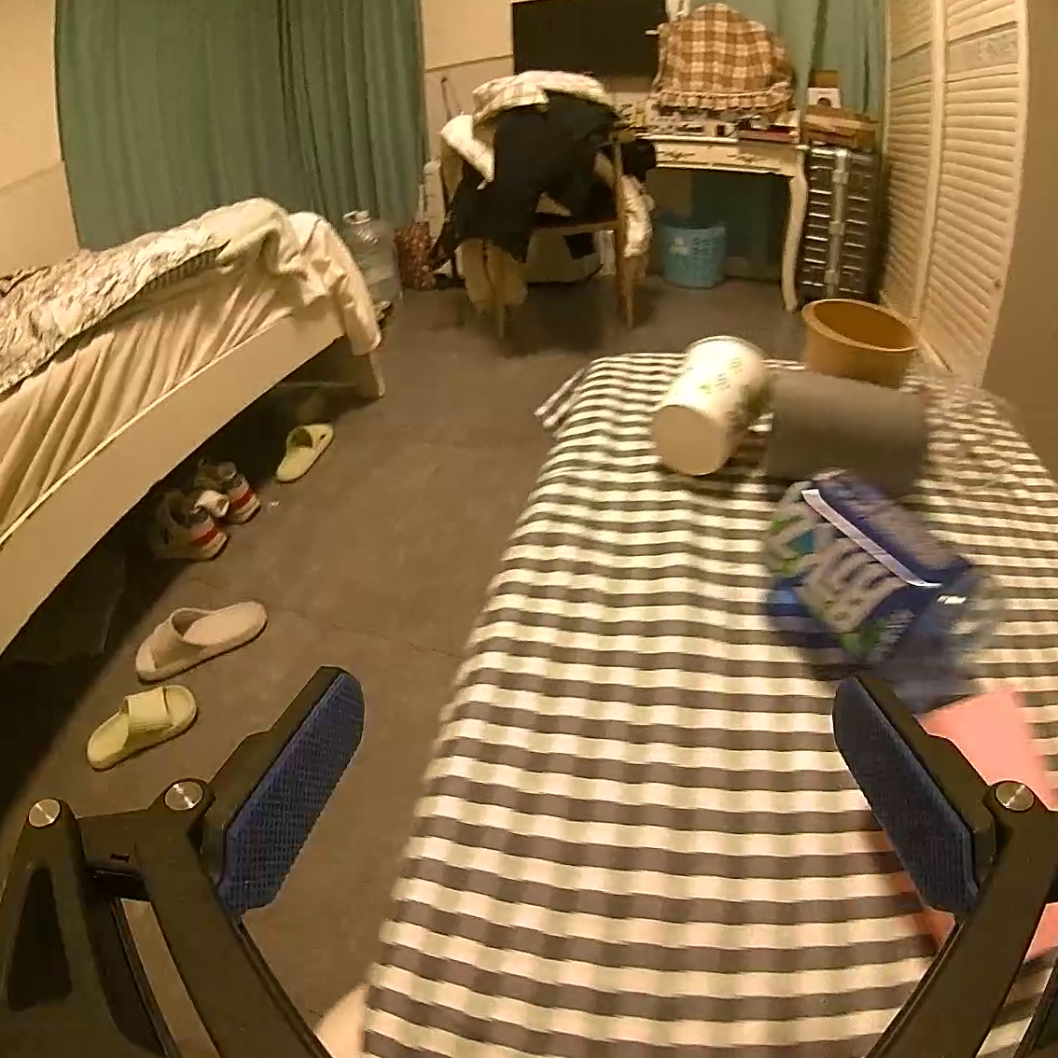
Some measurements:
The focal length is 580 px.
1. What's the minimum gripper opening that fits around the white paper cup? Measure in millimeters. A rough figure will do.
~56 mm
2. Tell me the distance between the camera and the white paper cup. Measure in millimeters. A rough figure will do.
~349 mm
3. Distance, the white paper cup near (718, 392) to the grey cylinder near (869, 430)? Measure in millimeters. A rough figure will do.
~97 mm
